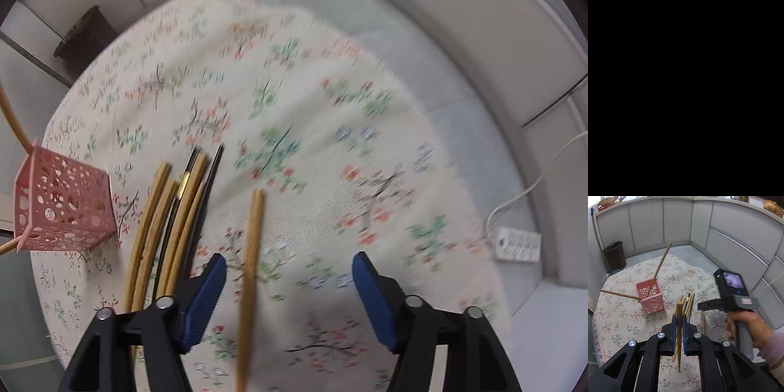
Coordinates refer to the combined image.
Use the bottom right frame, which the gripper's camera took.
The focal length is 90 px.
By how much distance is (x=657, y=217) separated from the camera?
0.787 m

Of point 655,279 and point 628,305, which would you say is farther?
point 628,305

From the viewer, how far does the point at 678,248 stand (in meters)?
1.205

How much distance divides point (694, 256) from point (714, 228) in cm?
44.5

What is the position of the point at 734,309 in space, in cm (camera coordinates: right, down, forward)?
(10.0, 3.2, 16.9)

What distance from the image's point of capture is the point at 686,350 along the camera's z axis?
2.42 inches

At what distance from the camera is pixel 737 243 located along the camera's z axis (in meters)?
0.623

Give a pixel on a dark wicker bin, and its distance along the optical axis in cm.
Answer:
(614,255), 67.3 cm

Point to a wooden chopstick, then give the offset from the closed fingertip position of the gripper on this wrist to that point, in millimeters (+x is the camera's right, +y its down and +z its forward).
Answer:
[679, 317], offset (1, -9, -22)

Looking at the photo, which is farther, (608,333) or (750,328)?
(608,333)

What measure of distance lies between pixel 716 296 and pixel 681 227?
1139 millimetres

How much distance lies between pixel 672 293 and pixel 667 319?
11.7cm

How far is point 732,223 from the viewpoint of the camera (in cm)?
55.0

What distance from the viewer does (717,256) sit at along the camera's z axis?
924 millimetres

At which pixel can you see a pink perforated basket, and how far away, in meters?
[651,298], 0.252 meters

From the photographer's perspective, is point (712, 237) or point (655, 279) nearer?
point (655, 279)

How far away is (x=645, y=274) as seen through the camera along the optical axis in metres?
0.428

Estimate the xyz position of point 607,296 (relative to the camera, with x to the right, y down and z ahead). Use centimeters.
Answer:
(-37.2, 1.0, 32.8)

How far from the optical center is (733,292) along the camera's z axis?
7.53 inches

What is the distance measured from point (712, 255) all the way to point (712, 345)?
3.559ft
